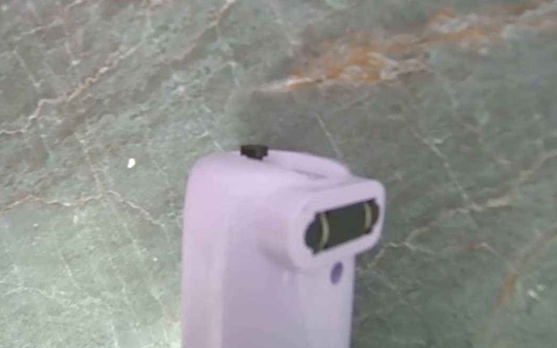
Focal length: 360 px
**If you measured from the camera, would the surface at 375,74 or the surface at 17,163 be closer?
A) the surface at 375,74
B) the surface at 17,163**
A

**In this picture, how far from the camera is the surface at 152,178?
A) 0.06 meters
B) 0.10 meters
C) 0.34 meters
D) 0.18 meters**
B

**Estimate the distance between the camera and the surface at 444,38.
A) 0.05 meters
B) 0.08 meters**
B

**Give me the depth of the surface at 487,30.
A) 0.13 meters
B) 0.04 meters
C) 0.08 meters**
C

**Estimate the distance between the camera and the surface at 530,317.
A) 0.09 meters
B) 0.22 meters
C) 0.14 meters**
A

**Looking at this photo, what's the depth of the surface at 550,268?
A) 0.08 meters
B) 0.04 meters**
A

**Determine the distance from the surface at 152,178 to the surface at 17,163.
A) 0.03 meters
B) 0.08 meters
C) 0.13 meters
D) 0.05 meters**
D

